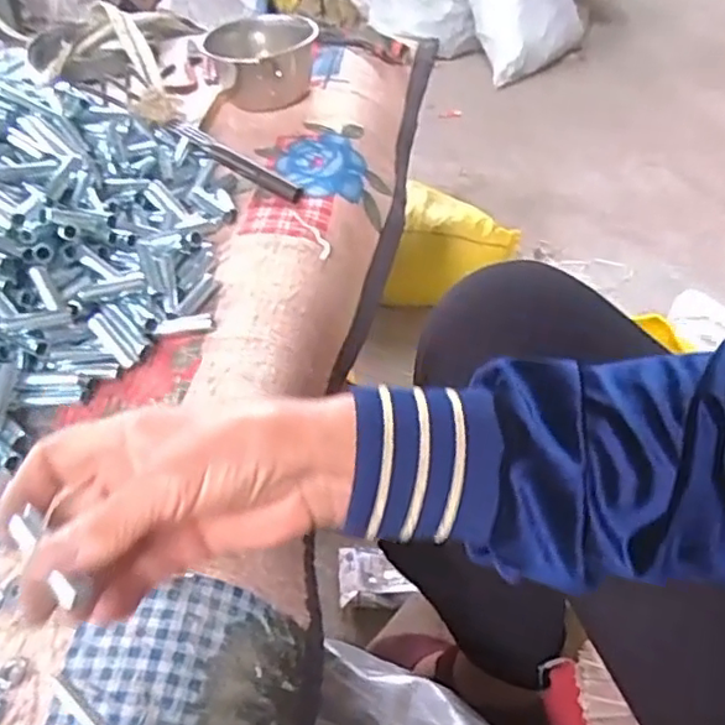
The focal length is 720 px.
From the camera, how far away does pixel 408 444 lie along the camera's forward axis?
32.2 centimetres

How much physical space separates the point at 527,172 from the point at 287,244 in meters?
1.263

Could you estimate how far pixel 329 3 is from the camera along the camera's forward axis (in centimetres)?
240.4

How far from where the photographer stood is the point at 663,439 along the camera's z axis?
314 millimetres

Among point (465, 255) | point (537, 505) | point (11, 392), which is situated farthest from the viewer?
point (465, 255)

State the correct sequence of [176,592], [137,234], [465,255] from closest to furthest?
[176,592] < [137,234] < [465,255]

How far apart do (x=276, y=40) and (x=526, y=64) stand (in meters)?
1.460

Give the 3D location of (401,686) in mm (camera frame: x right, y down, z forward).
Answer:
(25, 210, 466)

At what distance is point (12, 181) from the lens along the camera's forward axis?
0.531m

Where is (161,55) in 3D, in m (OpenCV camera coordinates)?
(-0.258, -0.394, 0.936)

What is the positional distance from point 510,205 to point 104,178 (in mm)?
1161

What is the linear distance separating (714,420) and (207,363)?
0.304 metres

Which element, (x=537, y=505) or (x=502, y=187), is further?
(x=502, y=187)

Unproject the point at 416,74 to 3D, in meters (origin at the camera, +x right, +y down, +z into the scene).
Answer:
(0.070, -0.372, 0.937)

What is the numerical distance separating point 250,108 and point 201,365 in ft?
1.306

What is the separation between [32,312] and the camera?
481 millimetres

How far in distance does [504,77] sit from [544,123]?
0.980 feet

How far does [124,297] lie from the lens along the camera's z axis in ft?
1.680

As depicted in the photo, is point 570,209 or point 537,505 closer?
point 537,505

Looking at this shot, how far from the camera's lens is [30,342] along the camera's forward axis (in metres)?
0.476

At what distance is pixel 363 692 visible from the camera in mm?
466

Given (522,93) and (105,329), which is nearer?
(105,329)

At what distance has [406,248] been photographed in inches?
50.32
